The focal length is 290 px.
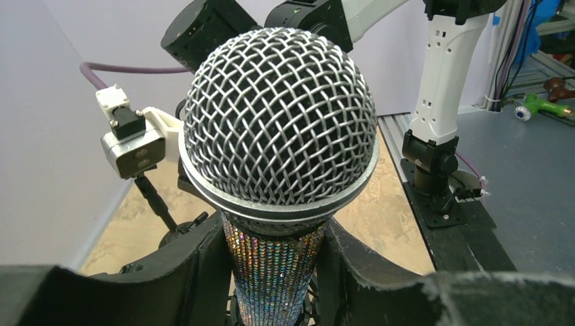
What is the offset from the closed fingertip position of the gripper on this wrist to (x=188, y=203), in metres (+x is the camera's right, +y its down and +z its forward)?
(-0.246, 0.069, 0.567)

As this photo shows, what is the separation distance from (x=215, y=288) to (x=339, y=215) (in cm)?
51.8

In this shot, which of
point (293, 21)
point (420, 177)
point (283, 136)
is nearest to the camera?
point (283, 136)

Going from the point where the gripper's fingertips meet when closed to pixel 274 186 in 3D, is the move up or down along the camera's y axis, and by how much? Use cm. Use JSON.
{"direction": "up", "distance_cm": 1.9}

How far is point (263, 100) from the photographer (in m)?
0.066

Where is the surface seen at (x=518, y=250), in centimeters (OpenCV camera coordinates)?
(36.8, 13.8, 46.9)

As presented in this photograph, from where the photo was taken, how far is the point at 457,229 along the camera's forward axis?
1.696 ft

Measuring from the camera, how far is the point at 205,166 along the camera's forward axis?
2.91 inches

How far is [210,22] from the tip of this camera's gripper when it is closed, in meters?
0.173

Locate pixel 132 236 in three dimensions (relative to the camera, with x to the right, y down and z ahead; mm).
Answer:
(-365, 163, 663)

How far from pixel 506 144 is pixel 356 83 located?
752mm

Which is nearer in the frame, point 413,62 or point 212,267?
point 212,267

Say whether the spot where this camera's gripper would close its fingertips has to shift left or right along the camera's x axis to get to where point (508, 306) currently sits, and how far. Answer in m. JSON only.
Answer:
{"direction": "right", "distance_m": 0.032}

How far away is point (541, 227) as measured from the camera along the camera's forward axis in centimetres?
49.1

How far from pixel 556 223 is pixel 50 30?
3.592 feet

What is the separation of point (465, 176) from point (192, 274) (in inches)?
25.49

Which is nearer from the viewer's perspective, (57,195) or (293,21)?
(293,21)

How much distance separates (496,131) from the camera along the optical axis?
0.697m

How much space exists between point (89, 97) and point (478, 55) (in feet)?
3.235

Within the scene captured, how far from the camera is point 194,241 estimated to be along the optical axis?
0.096 m

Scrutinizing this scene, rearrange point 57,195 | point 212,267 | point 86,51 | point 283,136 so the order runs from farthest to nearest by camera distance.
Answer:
1. point 86,51
2. point 57,195
3. point 212,267
4. point 283,136

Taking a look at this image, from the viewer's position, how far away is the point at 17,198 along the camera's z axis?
0.540 m

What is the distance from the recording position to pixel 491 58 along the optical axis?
0.703 meters

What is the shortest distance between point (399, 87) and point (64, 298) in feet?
2.756

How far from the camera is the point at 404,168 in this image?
2.165 ft

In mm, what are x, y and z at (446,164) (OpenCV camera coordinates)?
(264, -3, 495)

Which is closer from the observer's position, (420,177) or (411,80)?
(420,177)
